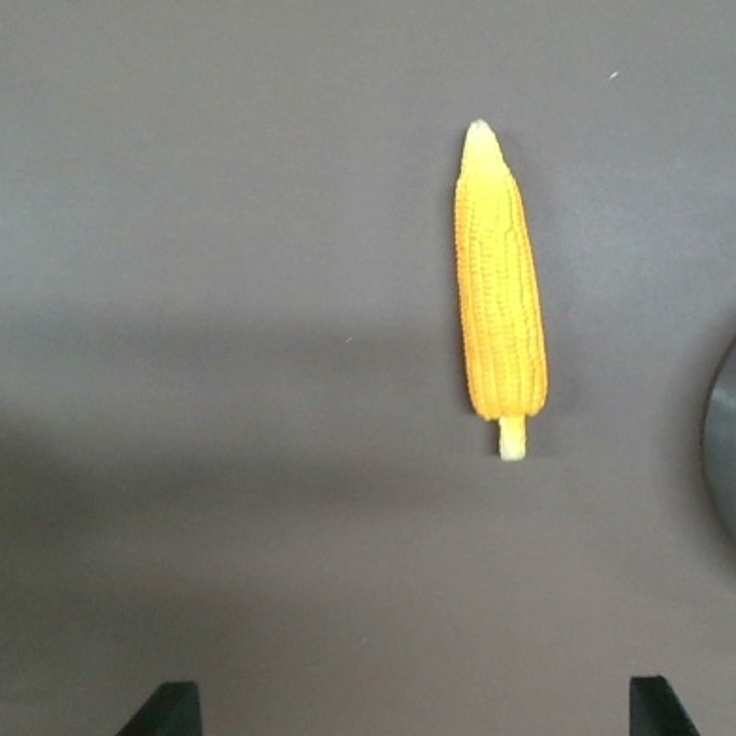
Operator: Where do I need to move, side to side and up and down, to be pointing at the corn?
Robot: Right by 3.4 centimeters, up by 10.2 centimeters.
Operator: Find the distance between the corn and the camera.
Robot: ~43.6 centimeters.
